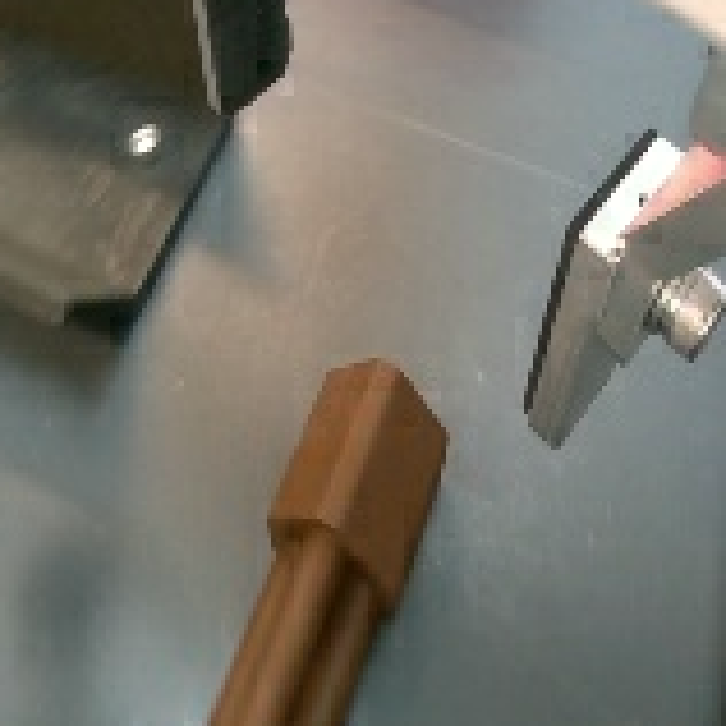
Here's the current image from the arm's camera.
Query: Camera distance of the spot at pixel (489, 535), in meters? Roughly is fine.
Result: 0.22 meters
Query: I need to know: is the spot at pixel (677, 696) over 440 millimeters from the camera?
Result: Nope
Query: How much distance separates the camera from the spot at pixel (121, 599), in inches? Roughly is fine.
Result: 8 inches
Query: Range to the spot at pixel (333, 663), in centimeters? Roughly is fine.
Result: 19 centimeters
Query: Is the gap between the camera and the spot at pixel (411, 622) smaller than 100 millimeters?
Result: Nope
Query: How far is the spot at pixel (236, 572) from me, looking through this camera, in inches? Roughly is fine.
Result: 8 inches
